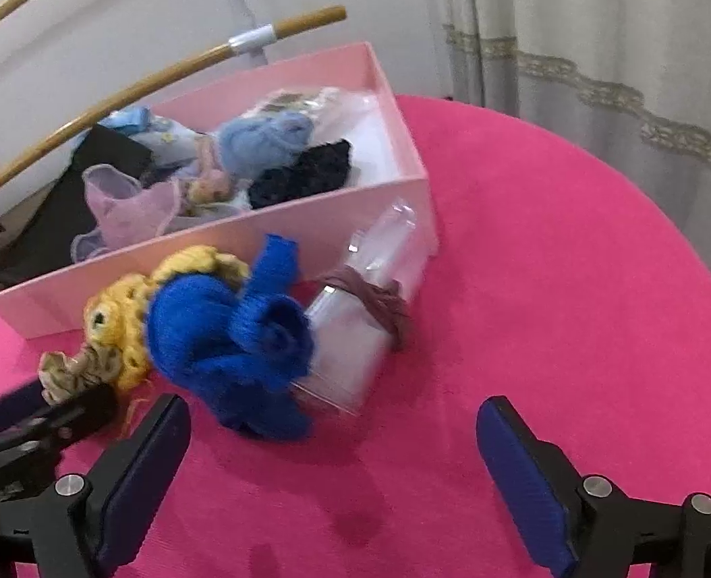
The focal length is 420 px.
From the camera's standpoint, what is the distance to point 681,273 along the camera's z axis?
16.4 centimetres

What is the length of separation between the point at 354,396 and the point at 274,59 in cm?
157.9

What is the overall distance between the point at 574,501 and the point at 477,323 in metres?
0.111

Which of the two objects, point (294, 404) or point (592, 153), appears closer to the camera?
point (294, 404)

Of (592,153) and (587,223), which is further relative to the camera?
(592,153)

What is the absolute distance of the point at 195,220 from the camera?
22.0 cm

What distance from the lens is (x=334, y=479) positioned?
0.142 metres

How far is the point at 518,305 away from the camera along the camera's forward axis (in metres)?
0.176

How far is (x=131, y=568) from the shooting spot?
124mm

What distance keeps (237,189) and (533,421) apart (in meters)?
0.227

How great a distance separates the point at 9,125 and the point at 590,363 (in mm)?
1784

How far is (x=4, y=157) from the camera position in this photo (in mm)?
1131

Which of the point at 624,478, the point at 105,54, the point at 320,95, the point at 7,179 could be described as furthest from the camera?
the point at 105,54

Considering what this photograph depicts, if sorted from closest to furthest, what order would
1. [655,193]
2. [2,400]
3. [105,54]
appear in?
1. [2,400]
2. [655,193]
3. [105,54]

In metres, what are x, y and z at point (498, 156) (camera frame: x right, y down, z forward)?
(0.095, -0.087, 0.254)

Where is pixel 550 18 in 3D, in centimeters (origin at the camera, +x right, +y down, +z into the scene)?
(56.2, -75.5, 89.4)

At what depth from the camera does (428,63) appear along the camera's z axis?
1648 mm

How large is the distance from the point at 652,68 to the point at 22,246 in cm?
110.5

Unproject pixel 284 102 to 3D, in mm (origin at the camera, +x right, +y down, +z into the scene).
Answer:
(-56, -151, 310)

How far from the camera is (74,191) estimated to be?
226mm

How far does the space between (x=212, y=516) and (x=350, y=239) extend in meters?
0.134

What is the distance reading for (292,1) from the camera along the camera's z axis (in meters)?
1.264
